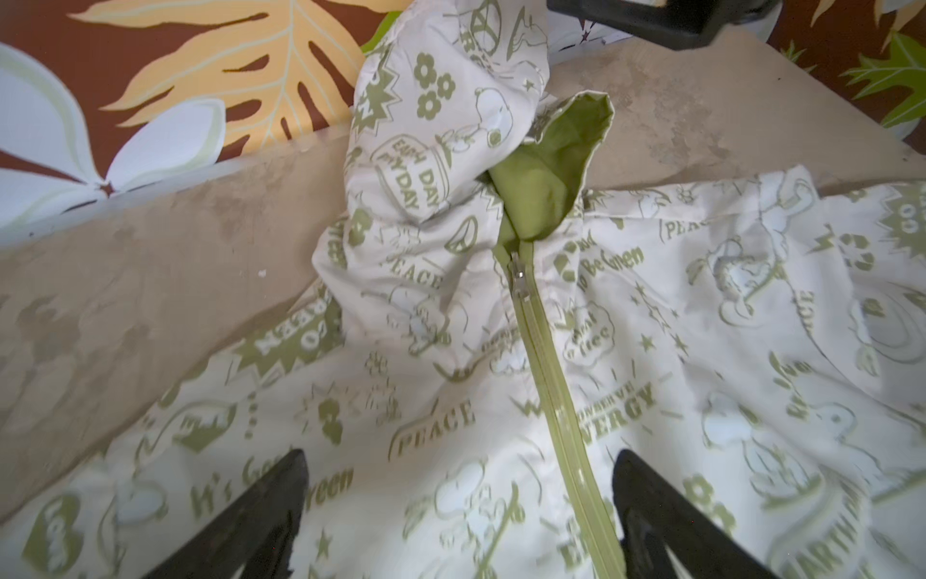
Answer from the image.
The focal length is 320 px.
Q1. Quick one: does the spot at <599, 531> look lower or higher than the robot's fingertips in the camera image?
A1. Lower

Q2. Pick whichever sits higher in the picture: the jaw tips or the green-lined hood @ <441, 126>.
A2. The green-lined hood @ <441, 126>

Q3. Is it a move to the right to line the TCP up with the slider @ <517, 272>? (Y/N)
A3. Y

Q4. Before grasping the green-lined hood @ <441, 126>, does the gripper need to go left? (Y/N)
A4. Y

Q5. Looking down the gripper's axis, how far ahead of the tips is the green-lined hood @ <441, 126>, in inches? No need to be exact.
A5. Approximately 6 in

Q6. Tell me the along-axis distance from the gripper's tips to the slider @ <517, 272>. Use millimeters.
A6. Approximately 130 mm

